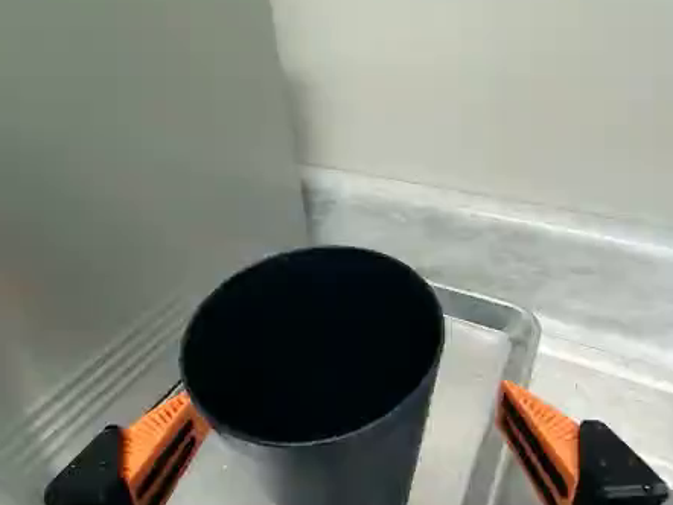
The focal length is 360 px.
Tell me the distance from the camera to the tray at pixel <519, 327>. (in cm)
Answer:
Approximately 30.5 cm.
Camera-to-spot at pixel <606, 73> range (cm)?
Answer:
Approximately 26.0 cm.
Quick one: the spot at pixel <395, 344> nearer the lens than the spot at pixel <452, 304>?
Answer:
Yep.
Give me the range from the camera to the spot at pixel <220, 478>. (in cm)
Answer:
Approximately 24.0 cm.
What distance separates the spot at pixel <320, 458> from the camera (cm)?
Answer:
Approximately 9.5 cm.
